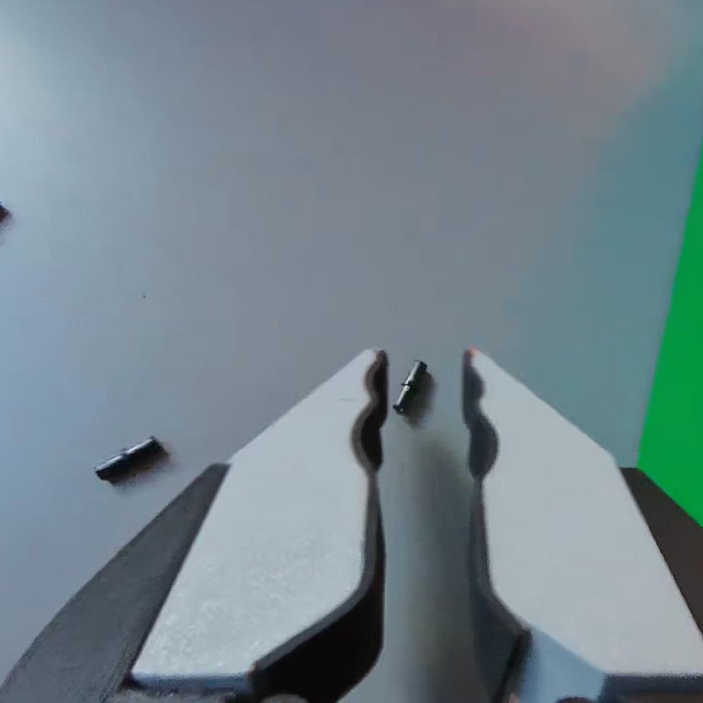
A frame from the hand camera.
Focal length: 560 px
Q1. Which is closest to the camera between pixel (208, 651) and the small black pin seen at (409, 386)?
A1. Pixel (208, 651) is in front.

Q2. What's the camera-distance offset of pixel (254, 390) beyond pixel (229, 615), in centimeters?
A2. Depth difference is 9.7 cm.

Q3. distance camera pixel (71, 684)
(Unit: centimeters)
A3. I'd estimate 6.4 cm.

